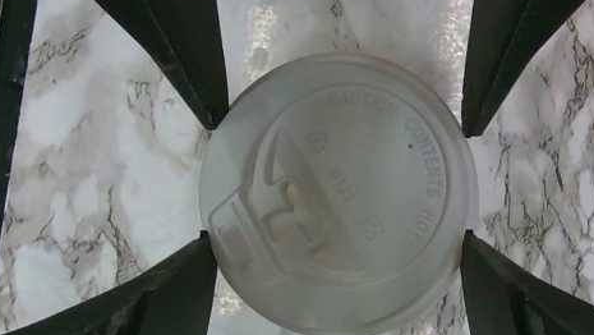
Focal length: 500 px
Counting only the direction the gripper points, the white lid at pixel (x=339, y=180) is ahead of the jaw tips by 1.2 cm.
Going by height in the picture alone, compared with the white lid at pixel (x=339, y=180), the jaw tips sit lower.
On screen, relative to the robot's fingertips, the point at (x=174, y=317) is lower.
